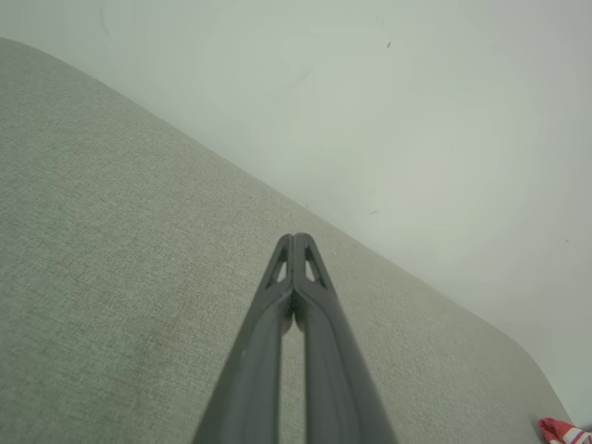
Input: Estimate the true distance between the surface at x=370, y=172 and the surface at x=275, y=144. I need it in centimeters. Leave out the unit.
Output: 16.6
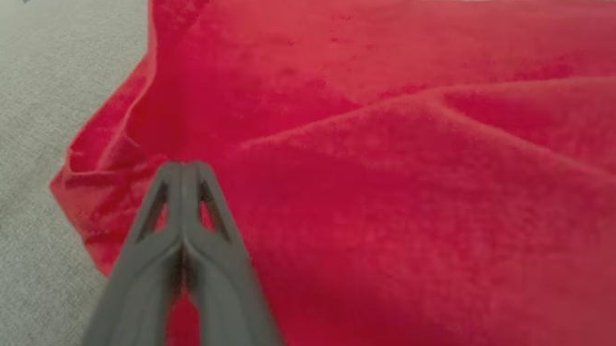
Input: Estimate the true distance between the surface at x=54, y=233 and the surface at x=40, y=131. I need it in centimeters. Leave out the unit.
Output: 6.9
